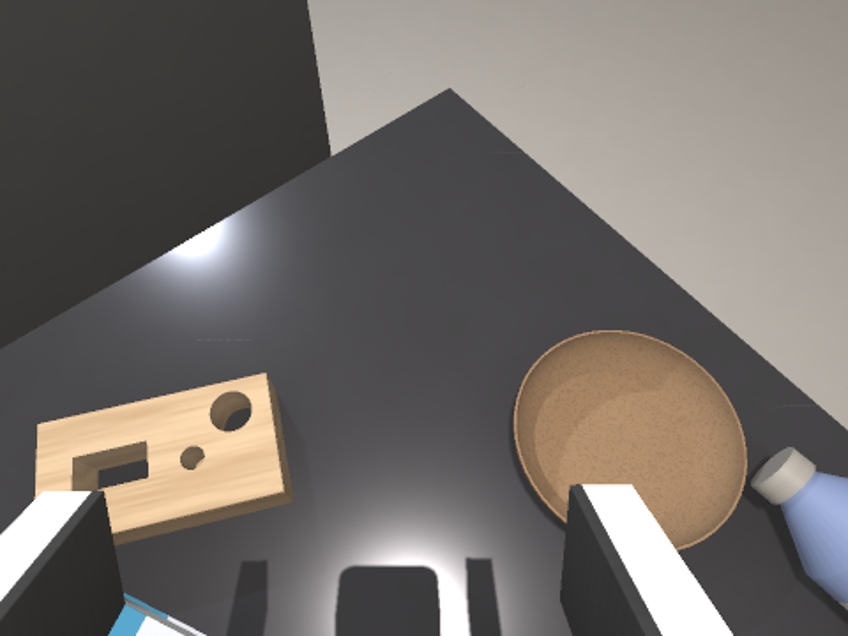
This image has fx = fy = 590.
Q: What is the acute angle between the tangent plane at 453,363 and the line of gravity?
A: 90°
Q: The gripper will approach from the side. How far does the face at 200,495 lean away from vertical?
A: 90°
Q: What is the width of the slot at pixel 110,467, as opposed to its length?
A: 0.8 in
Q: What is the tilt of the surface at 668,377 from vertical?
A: 37°
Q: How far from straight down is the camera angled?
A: 27°
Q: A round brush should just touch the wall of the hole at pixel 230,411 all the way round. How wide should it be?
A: 1.0 in
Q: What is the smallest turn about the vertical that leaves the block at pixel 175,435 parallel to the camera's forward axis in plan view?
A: 72°
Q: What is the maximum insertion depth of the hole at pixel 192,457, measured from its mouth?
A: 1.1 in
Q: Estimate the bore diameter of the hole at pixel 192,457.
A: 0.5 in
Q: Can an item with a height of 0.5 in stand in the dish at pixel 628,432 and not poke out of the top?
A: yep
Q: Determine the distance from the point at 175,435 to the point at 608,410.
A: 10.3 in
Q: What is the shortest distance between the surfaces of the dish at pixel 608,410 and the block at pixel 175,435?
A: 5.2 in
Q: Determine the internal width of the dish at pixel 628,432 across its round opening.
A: 5.0 in
